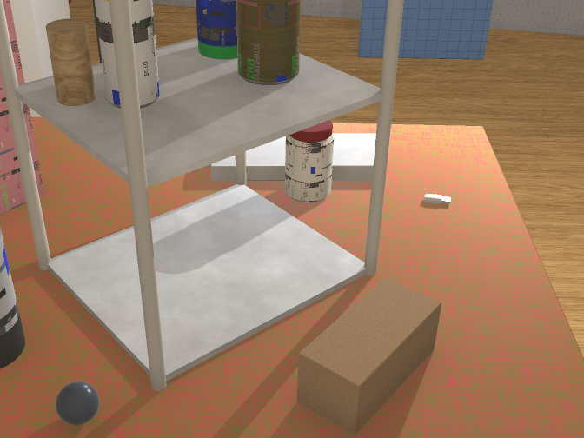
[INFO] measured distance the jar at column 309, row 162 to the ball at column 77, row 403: 18.0 inches
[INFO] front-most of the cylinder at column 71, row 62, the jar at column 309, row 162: The cylinder
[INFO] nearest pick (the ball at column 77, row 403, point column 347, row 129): The ball at column 77, row 403
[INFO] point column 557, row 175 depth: 99.8 inches
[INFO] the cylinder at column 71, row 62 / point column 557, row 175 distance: 82.9 inches
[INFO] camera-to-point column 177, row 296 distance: 33.9 inches
